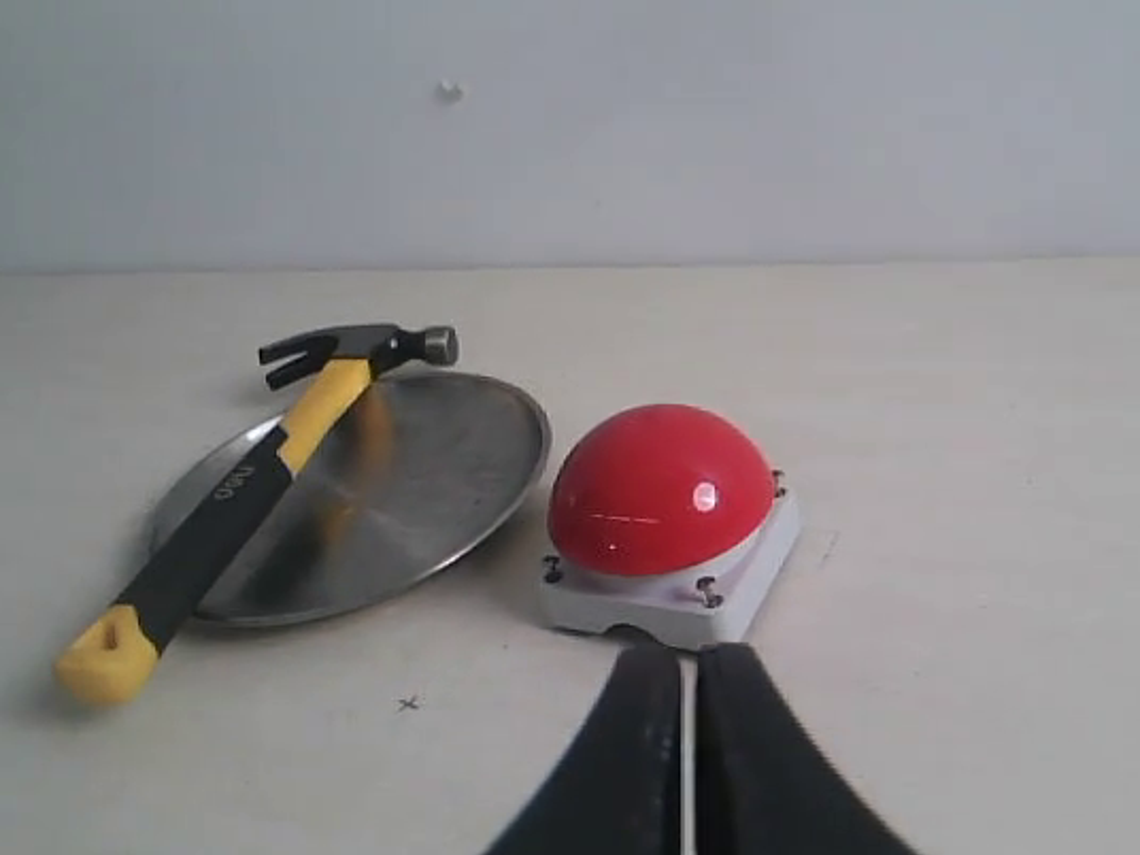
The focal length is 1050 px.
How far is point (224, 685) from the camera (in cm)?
44.0
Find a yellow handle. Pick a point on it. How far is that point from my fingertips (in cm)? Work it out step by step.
Where the fingertips would meet: at (690, 726), depth ≈ 12.0 cm
Yellow handle: at (107, 664), depth ≈ 41.3 cm
Ahead = object depth − fingertip depth = 41.3 − 12.0 = 29.3 cm
Right of the fingertips ≈ -22.4 cm
Down from the fingertips ≈ 5.7 cm
Distance = √(ahead² + right² + down²) = √(29.3² + (-22.4)² + 5.7²) = 37.3 cm
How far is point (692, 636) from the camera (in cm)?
39.6
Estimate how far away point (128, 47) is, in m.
0.790
